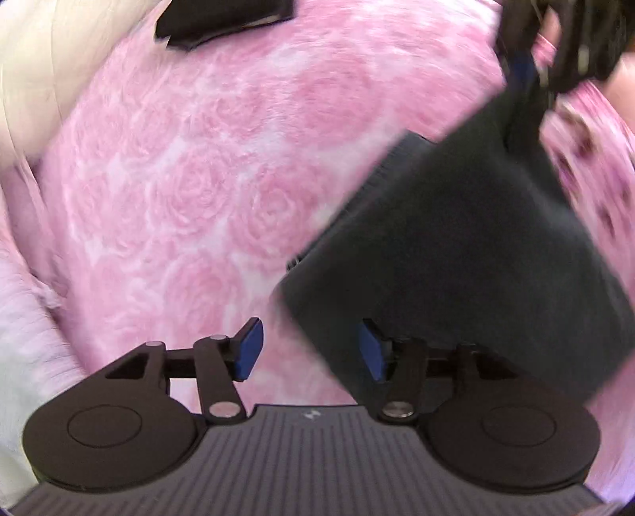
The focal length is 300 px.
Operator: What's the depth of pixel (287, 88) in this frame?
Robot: around 31 cm
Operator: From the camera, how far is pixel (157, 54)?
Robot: around 38 cm
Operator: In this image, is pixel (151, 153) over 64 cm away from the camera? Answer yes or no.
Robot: no
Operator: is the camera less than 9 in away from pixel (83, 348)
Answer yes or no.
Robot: no
